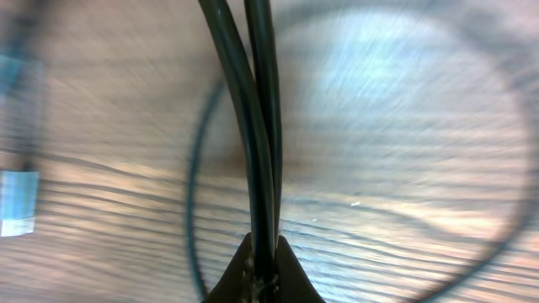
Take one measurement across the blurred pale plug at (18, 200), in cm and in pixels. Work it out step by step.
Physical span ≈ 3.3 cm
Endpoints: (17, 235), (20, 171)
Span in the image = √((20 - 17)² + (235 - 171)²) = 64 px
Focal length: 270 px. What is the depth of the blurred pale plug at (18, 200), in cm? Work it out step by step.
Distance from the camera = focal length × physical span / span in the image = 270 × 3.3 / 64 = 13.9 cm
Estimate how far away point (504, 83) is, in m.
0.11
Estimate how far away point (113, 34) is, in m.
0.12
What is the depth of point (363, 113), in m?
0.12
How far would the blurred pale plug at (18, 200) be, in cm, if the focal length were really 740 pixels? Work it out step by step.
Distance from the camera = focal length × physical span / span in the image = 740 × 3.3 / 64 = 38.2 cm
